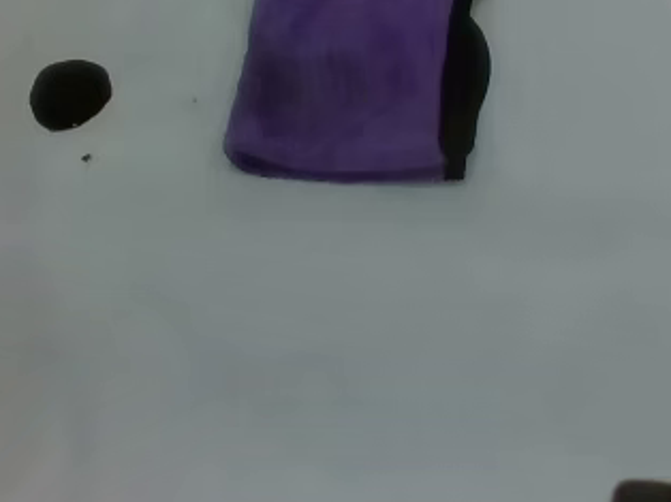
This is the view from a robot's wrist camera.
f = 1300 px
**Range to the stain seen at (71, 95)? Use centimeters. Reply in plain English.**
The distance from the camera to the stain seen at (71, 95) is 61.1cm.

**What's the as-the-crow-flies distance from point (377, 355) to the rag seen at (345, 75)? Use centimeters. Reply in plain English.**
The Euclidean distance from point (377, 355) to the rag seen at (345, 75) measures 14.0cm.

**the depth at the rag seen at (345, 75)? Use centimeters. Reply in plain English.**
The rag seen at (345, 75) appears at a camera distance of 59.4cm.

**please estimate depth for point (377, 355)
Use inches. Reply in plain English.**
Looking through the camera, point (377, 355) is about 20.8in away.

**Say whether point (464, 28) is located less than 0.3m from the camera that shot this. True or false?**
false

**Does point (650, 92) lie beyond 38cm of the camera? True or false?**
true

